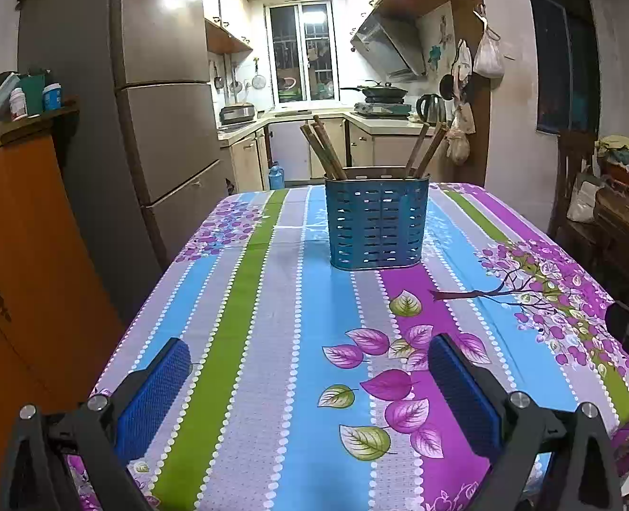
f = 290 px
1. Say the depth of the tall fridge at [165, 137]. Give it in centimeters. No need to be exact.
76 cm.
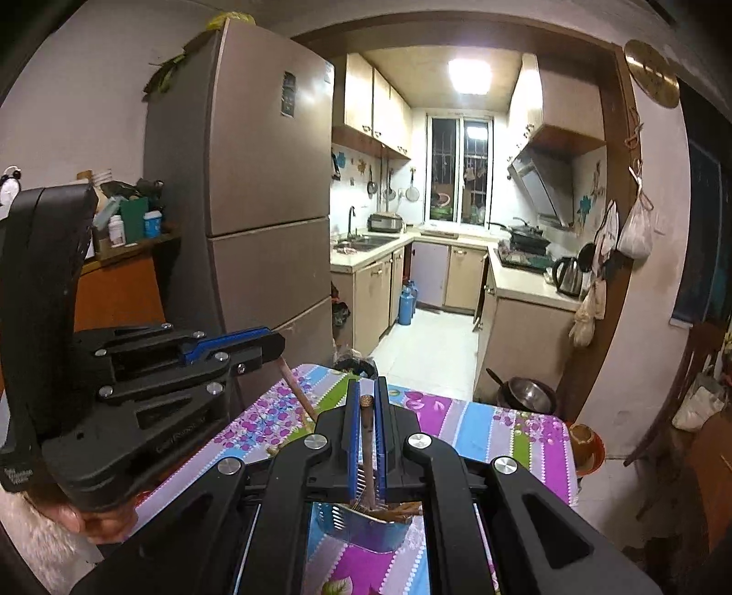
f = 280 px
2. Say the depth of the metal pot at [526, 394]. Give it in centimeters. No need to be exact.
133 cm.
